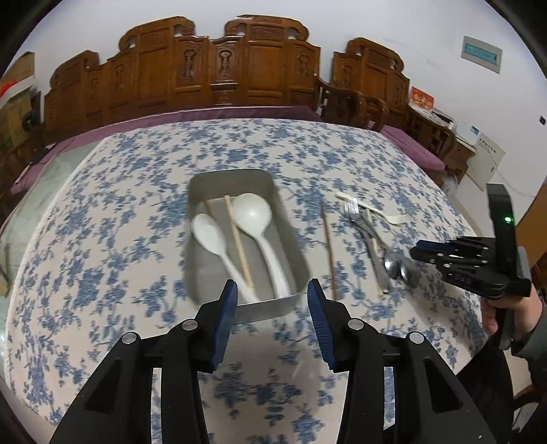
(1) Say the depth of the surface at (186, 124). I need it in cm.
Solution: Approximately 57.5 centimeters.
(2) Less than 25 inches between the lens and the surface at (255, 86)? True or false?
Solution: false
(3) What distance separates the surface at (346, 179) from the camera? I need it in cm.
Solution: 42.9 centimeters, roughly.
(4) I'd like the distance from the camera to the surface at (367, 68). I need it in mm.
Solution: 1047 millimeters, roughly.
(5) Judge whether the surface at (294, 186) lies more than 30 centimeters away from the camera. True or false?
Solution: true
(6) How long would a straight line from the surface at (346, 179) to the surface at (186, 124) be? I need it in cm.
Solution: That's roughly 52.0 centimeters.
